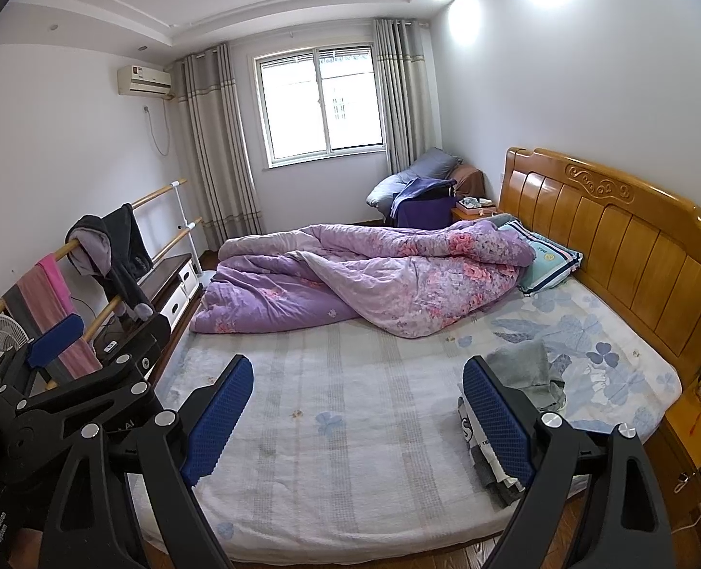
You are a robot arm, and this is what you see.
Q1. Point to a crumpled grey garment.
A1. <525, 368>

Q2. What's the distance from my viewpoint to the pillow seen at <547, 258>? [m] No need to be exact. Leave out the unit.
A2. 1.2

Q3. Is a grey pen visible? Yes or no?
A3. No

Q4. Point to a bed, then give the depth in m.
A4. <337, 448>, 0.7 meters

